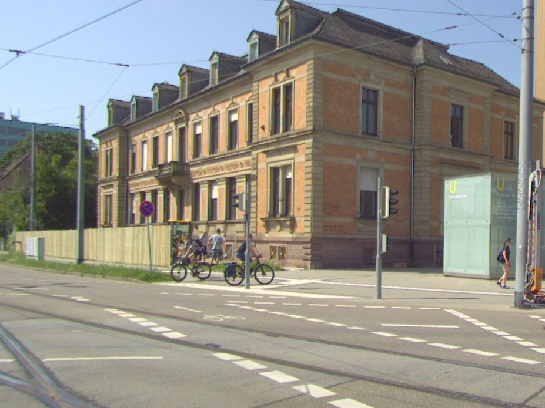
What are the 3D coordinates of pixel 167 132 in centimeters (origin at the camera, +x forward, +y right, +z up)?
(4714, -796, 527)

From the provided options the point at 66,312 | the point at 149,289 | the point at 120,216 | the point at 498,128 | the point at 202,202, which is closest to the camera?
the point at 66,312

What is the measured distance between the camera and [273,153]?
31.7 m

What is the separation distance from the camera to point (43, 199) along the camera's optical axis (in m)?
65.4

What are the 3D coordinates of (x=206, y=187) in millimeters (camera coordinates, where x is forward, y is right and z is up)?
(40354, -4286, 1028)

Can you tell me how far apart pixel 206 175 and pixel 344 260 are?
47.7 ft

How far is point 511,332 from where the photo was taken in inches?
382

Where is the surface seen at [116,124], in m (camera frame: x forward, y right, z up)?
(53.57, -13.24, 6.51)

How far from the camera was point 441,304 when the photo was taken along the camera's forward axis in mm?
14909

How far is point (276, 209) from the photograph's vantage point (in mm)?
31986

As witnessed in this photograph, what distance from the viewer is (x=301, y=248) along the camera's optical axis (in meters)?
29.0

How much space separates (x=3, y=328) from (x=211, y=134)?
31.2 m

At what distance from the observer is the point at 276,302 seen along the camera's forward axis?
1489cm

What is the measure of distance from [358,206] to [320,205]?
7.99 feet

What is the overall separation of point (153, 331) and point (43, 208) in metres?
59.6

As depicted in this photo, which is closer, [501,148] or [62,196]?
[501,148]

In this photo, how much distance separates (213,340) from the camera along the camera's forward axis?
8.58 meters

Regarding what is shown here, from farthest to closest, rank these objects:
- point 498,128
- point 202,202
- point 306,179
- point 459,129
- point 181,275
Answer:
point 202,202, point 498,128, point 459,129, point 306,179, point 181,275

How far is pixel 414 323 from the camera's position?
10755mm

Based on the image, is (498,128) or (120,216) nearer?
(498,128)

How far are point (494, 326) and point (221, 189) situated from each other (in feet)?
95.0

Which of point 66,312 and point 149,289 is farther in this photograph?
point 149,289

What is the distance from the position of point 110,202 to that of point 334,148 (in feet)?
106
